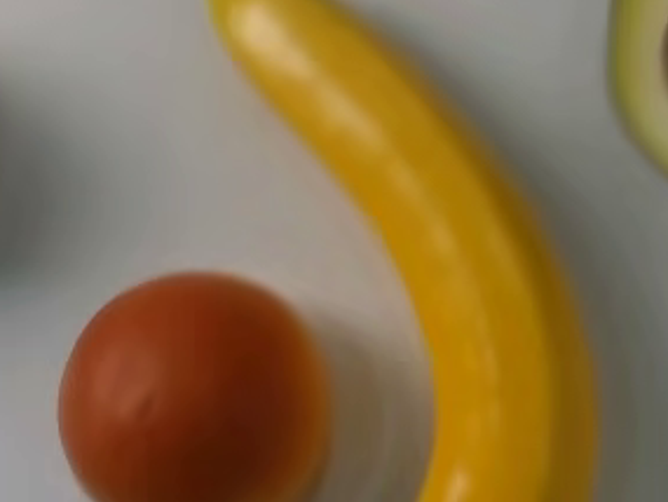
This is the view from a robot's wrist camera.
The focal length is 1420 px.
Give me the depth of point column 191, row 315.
33.1 centimeters
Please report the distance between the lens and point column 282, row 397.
32.5 centimeters
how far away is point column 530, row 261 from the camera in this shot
33.2 centimeters
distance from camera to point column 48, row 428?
38.1 centimeters
